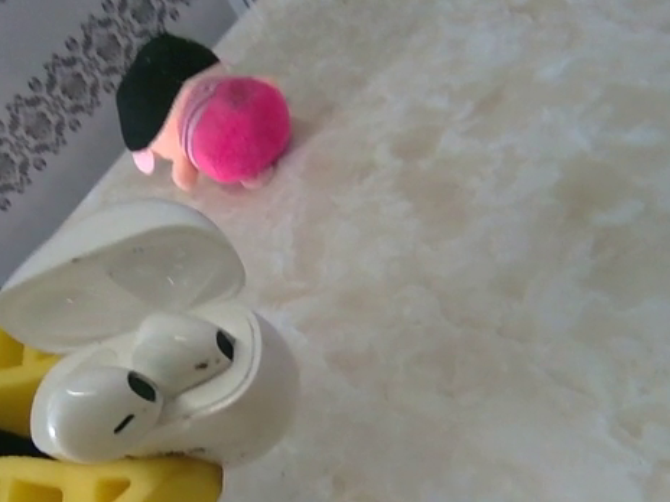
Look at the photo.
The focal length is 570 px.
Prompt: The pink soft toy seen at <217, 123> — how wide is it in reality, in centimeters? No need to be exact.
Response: 10

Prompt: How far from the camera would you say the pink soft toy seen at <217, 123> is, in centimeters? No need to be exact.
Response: 45

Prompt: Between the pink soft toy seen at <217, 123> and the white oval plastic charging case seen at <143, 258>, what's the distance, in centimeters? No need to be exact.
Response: 39

